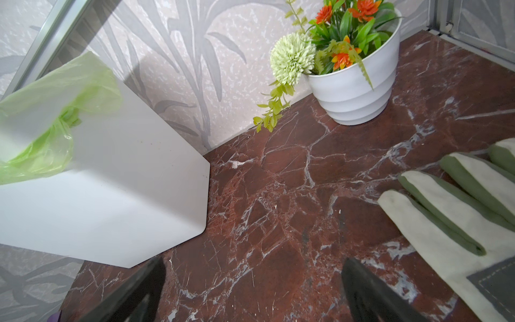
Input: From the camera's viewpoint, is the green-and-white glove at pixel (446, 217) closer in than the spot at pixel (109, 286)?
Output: Yes
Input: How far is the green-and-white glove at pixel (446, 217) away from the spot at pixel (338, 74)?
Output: Approximately 18.5 centimetres
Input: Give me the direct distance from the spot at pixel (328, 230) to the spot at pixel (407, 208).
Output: Approximately 9.1 centimetres
